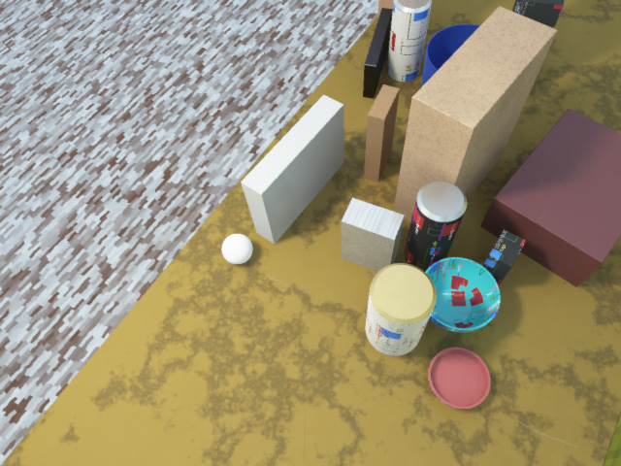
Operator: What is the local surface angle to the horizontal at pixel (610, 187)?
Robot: roughly 0 deg
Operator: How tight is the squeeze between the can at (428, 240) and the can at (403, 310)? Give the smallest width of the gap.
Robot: roughly 2.0 in
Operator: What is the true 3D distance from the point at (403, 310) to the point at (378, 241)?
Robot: roughly 4.2 in
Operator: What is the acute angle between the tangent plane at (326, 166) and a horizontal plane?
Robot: roughly 90 deg
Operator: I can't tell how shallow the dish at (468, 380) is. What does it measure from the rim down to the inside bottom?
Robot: roughly 0.4 in
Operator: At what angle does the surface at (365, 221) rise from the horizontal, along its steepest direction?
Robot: roughly 0 deg
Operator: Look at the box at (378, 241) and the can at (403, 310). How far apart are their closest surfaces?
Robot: roughly 1.5 in
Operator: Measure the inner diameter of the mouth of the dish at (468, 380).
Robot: roughly 2.5 in
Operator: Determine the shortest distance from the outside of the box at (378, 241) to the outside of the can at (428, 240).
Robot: roughly 0.3 in
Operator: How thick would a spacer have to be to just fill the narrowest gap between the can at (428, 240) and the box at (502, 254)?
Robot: roughly 1.7 in
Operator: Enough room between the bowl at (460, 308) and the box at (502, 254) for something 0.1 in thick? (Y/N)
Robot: Y
